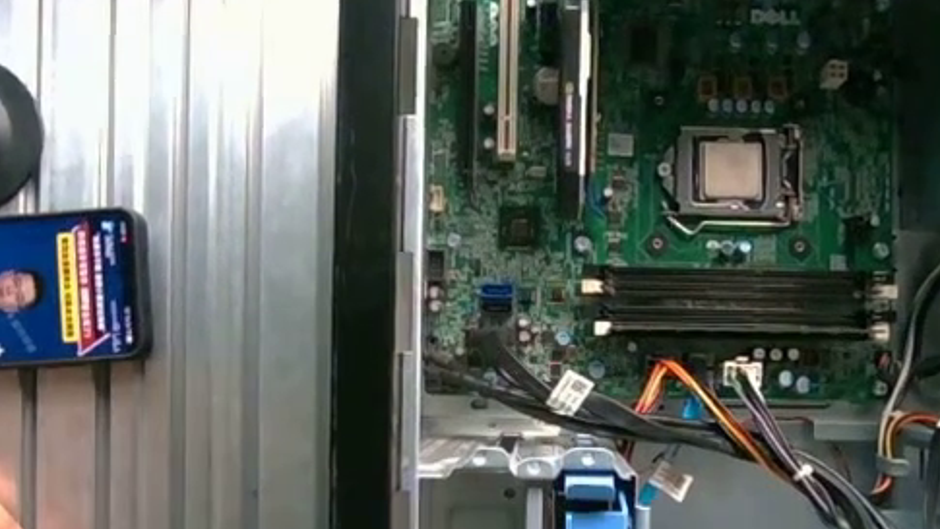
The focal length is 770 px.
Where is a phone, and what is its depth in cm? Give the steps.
Location: (47, 287)
Edge pixels: (36, 215), (47, 362)
Span in pixels = √((47 - 36)² + (362 - 215)²) = 147 px
Actual span ≈ 7.7 cm
Depth = focal length · actual span / span in pixels = 770 · 7.7 / 147 = 40.3 cm
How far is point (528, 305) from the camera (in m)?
0.396
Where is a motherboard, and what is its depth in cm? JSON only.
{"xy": [663, 113], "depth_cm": 40.0}
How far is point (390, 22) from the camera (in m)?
0.240
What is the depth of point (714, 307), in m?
0.389
